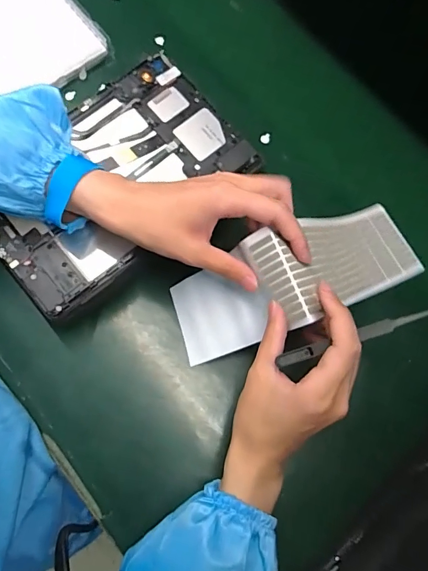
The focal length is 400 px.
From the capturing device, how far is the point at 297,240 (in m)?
0.308

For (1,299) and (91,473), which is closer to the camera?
(91,473)

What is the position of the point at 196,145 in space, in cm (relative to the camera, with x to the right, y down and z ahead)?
(-1.7, -12.8, 39.4)

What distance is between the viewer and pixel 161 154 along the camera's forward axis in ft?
1.278

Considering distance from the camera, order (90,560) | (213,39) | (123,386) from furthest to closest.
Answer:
(90,560) → (213,39) → (123,386)

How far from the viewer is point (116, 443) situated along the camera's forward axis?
1.160 ft

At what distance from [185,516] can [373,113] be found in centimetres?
46.3

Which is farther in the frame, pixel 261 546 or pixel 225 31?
pixel 225 31

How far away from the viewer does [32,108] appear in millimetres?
314

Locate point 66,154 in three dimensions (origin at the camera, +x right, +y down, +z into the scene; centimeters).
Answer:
(-11.6, -10.1, 32.7)

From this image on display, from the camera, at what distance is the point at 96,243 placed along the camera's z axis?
0.370m

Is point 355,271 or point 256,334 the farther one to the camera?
point 355,271

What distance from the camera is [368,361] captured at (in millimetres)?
413

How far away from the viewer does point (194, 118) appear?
40.2 cm

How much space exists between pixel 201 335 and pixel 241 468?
0.128 meters

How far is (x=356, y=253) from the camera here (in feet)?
1.351

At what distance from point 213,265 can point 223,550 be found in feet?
0.695

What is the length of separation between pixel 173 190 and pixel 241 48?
0.978 ft

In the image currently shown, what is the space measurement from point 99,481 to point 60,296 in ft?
0.548

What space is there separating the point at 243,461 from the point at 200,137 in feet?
0.965

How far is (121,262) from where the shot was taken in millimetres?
365

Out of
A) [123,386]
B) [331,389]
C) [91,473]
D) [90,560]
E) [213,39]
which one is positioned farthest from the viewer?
[90,560]

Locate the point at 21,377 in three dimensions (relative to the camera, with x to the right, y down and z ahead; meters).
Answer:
(-0.182, 0.087, 0.363)
